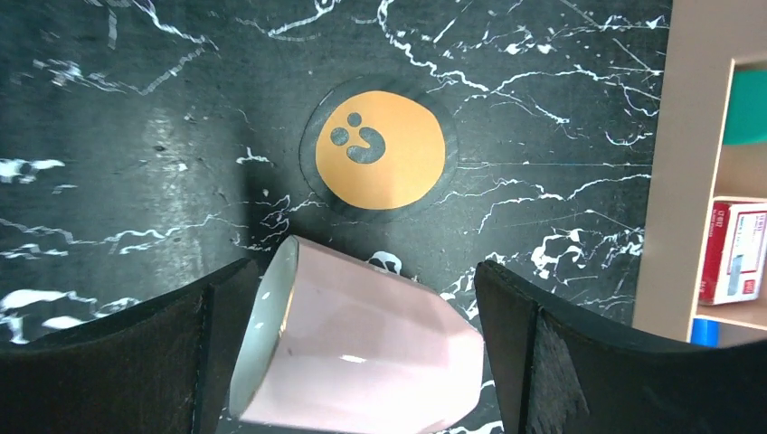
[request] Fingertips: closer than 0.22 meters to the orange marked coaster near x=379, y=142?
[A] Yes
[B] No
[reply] A
